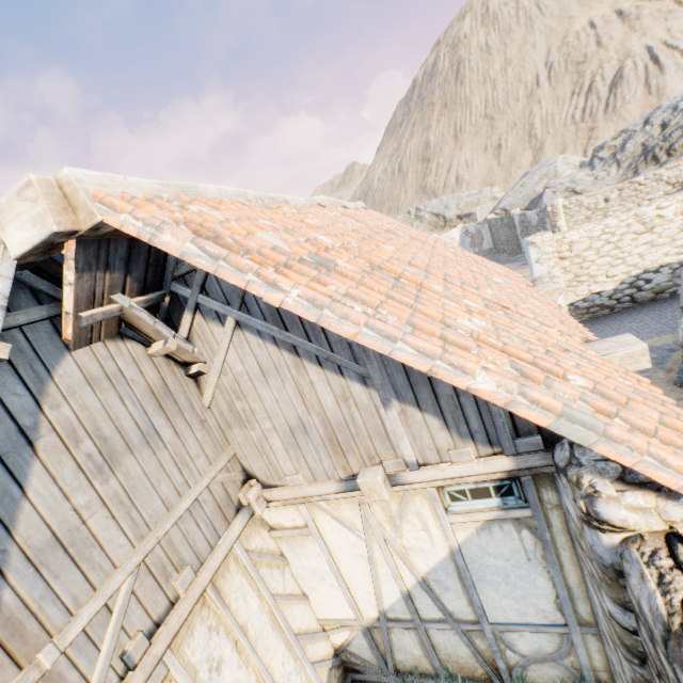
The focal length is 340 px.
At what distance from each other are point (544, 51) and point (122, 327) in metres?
83.6

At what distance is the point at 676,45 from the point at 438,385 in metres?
65.8

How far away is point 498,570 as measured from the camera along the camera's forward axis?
326 centimetres

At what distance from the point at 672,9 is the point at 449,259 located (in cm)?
7075

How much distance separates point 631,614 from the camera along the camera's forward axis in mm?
2094

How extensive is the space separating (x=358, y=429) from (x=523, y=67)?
8150cm

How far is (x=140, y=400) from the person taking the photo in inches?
110

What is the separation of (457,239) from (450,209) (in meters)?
4.89

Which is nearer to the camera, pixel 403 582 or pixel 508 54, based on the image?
pixel 403 582

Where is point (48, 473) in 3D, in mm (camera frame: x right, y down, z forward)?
(-1830, 823, 2133)

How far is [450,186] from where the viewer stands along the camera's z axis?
2340 inches

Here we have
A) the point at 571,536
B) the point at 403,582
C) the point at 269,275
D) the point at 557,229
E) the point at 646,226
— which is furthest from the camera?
the point at 557,229

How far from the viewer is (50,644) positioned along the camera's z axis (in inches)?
74.9

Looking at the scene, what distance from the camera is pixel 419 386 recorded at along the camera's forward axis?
268cm

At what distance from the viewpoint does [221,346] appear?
3.10m

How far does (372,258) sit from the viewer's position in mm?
3355

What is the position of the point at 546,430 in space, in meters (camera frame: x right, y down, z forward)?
(1.54, 0.67, 2.56)

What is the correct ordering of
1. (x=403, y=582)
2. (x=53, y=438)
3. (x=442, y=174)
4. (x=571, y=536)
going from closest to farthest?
(x=53, y=438) → (x=571, y=536) → (x=403, y=582) → (x=442, y=174)

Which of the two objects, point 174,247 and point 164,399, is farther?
point 164,399

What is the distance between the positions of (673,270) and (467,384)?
13107 mm

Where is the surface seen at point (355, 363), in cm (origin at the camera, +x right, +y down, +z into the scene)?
(12, 18, 279)

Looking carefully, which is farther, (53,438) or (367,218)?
(367,218)

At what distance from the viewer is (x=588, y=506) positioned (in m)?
2.01
